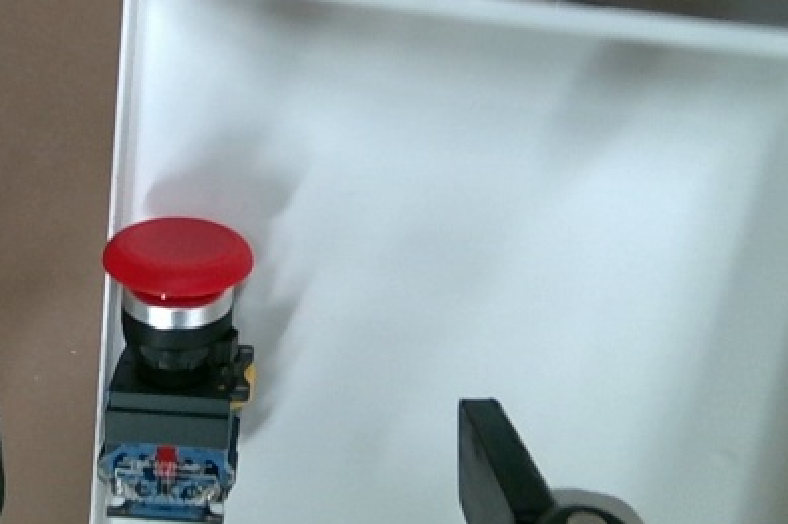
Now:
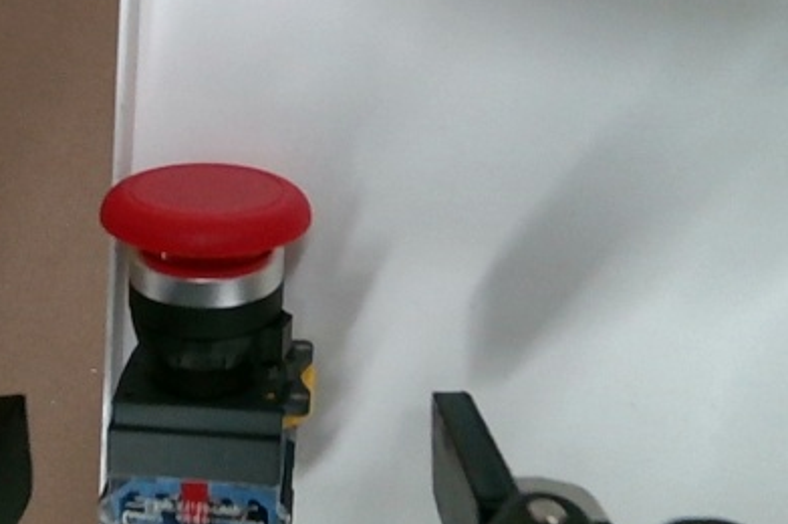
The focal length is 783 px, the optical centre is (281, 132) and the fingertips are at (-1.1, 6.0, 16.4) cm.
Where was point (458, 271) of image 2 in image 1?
[360, 296]
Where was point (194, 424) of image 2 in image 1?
[167, 407]
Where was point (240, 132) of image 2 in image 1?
[204, 194]
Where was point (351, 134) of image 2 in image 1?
[283, 197]
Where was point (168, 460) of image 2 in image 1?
[148, 432]
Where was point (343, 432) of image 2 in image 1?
[275, 410]
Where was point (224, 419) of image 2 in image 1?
[188, 404]
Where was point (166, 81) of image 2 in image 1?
[151, 158]
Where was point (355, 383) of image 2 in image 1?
[284, 376]
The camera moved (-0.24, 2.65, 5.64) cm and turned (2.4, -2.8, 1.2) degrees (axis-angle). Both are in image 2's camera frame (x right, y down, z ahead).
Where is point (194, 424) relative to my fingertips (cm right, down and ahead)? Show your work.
In image 1: (167, 407)
Lens distortion: small
Without the rotation = (167, 407) rotated by (-2.4, 2.8, -1.2) degrees = (211, 445)
Disparity in y = 445 − 424 = 21 px
Pixels from centre = 445 − 132 = 313 px
Depth = (focal length × move down − pixels from centre × move ahead) ÷ disparity = (783 × 2.65 − 313 × 5.64) ÷ 21 = (2074.95 − 1765.32) ÷ 21 = 309.63 ÷ 21 = 14.7 cm
Right of the camera = (x − centre x) × depth ÷ focal length = (194 − 281) × 14.7 ÷ 783 = -1.6 cm
Down from the camera = (y − centre y) × depth ÷ focal length = (424 − 132) × 14.7 ÷ 783 = 5.5 cm
From the fingertips = (right, down, depth) − fingertips = (-1.6, 5.5, 14.7) − (-1.1, 6.0, 16.4) = (-0.5, -0.5, -1.7) cm
Between the fingers? yes
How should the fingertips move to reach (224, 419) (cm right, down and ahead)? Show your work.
In image 1: (188, 404)
Lens distortion: small
Without the rotation = (188, 404) rotated by (-2.4, 2.8, -1.2) degrees = (232, 442)
Disparity in y = 442 − 419 = 23 px
Pixels from centre = 442 − 132 = 310 px
Depth = (focal length × move down − pixels from centre × move ahead) ÷ disparity = (783 × 2.65 − 310 × 5.64) ÷ 23 = (2074.95 − 1748.4) ÷ 23 = 326.55 ÷ 23 = 14.2 cm
Right of the camera = (x − centre x) × depth ÷ focal length = (224 − 281) × 14.2 ÷ 783 = -1.0 cm
Down from the camera = (y − centre y) × depth ÷ focal length = (419 − 132) × 14.2 ÷ 783 = 5.2 cm
From the fingertips = (right, down, depth) − fingertips = (-1.0, 5.2, 14.2) − (-1.1, 6.0, 16.4) = (0.1, -0.8, -2.2) cm
Between the fingers? maybe
